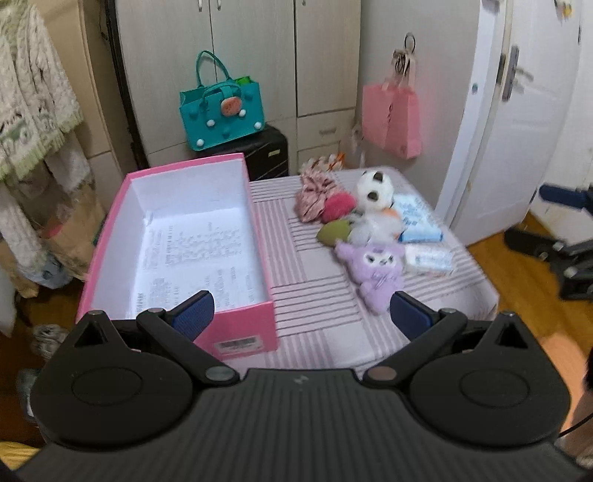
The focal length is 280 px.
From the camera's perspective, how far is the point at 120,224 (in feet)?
1.137

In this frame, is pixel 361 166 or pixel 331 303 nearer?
pixel 331 303

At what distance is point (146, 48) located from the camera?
28.85 inches

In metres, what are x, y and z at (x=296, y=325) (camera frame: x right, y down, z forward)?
(-0.003, 0.119, 0.330)

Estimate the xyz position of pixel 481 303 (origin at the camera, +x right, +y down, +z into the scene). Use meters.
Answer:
(0.274, 0.112, 0.341)

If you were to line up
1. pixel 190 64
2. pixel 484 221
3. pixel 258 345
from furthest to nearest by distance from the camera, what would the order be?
1. pixel 484 221
2. pixel 190 64
3. pixel 258 345

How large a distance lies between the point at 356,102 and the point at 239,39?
0.698m

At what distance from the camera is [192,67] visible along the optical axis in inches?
34.38

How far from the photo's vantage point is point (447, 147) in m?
0.875

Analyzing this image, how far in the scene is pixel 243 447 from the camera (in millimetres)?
38

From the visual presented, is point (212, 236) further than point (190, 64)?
No

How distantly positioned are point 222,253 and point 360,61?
1.238 m

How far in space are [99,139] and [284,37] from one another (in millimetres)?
912

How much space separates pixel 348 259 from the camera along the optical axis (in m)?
0.375

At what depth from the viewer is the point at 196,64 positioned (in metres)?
0.865

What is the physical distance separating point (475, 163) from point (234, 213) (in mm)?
942

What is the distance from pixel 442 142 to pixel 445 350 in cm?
101.6

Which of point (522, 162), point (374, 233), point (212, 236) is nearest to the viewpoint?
point (374, 233)

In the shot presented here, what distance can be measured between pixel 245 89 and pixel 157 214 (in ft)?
2.069

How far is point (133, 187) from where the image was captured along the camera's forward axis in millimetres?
407

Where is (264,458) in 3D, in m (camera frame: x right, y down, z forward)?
(-0.006, 0.040, 0.036)

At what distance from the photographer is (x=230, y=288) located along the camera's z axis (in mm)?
364

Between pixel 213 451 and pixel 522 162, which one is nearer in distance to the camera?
pixel 213 451
